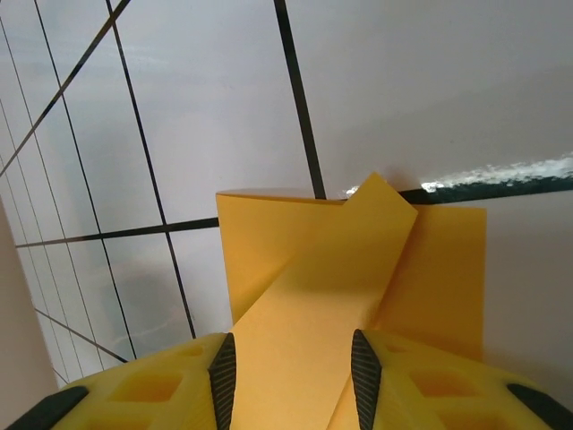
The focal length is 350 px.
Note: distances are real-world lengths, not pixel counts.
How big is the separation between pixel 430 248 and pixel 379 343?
0.025m

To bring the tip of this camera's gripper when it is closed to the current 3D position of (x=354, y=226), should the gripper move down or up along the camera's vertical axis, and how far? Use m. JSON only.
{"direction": "up", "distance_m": 0.033}

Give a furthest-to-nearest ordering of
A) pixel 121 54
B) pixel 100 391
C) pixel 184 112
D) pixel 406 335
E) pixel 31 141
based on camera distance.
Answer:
pixel 31 141, pixel 121 54, pixel 184 112, pixel 406 335, pixel 100 391

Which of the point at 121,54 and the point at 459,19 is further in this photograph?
the point at 121,54

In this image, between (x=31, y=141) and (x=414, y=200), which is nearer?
(x=414, y=200)

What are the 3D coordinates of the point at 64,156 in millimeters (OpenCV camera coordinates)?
(-166, -47, 261)

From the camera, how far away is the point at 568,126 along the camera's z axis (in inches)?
2.37

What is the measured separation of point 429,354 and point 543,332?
0.022 meters

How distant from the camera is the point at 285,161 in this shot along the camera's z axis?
0.108 m

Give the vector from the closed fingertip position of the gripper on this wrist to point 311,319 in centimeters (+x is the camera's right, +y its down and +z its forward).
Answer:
(0.5, -0.5, 1.2)

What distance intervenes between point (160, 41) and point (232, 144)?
0.056 metres

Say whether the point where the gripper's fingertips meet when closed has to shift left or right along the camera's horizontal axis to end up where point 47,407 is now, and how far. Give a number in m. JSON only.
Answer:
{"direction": "left", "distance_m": 0.042}

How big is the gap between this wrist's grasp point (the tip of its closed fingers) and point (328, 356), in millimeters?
17

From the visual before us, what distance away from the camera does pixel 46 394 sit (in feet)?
1.867

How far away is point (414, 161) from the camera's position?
80 millimetres

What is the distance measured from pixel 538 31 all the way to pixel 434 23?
1.8cm

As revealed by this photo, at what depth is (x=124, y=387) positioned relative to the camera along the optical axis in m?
0.065

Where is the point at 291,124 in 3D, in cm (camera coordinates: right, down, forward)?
(0.2, -2.7, 10.2)

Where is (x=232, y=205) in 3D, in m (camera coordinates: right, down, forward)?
(-0.020, -0.005, 0.129)

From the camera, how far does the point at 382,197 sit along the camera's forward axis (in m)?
0.084

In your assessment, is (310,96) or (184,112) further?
(184,112)

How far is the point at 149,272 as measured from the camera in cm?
20.0

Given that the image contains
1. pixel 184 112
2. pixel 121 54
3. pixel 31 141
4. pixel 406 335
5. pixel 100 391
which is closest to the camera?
pixel 100 391

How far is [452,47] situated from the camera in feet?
0.228

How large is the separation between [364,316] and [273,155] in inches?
2.15

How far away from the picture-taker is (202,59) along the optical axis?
12.4cm

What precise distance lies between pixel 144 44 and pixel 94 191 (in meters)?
0.121
